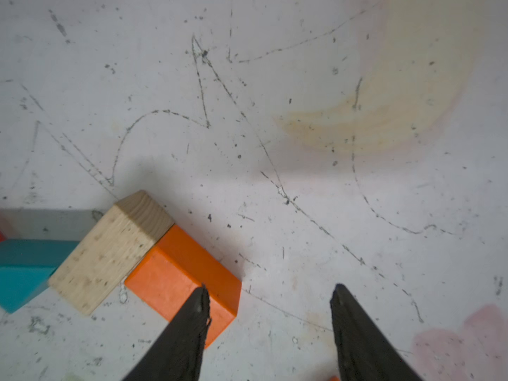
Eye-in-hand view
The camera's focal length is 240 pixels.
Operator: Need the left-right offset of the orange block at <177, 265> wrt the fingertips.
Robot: Left by 5.0 centimeters.
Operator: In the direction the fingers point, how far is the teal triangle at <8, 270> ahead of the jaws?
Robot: 2.7 centimeters.
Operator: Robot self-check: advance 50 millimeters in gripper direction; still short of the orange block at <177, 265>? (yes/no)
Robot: No.
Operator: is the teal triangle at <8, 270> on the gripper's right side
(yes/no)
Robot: No.
